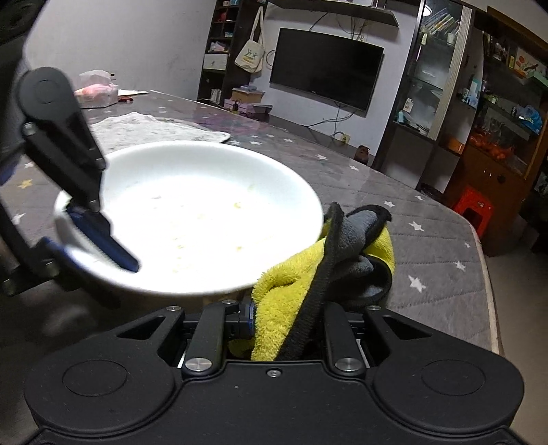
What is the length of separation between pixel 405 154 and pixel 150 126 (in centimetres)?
188.7

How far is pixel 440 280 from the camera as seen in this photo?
233 mm

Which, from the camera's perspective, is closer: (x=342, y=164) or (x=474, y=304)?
(x=474, y=304)

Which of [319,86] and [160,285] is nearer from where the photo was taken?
[160,285]

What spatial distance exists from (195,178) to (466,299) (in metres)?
0.326

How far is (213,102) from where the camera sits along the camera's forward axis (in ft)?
8.130

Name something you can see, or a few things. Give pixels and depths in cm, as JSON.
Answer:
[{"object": "pale rag", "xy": [151, 127], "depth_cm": 43.5}]

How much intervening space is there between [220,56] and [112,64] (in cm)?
112.1

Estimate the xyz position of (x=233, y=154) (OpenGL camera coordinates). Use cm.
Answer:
(-4.3, 7.6, -26.0)

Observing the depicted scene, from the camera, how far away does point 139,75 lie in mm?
1876

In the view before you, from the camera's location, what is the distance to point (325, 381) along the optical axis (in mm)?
50

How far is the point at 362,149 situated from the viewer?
71.38 inches

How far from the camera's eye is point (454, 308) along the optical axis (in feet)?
0.659

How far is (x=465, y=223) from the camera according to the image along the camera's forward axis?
0.398m

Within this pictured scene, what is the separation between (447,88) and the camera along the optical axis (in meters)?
1.229

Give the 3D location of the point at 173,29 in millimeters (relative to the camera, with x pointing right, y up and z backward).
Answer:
(-1017, 1991, -1846)

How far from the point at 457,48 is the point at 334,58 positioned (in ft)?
3.658

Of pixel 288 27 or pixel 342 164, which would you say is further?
pixel 288 27
